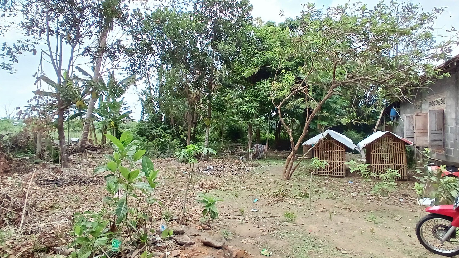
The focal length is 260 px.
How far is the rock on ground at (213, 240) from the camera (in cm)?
269.3
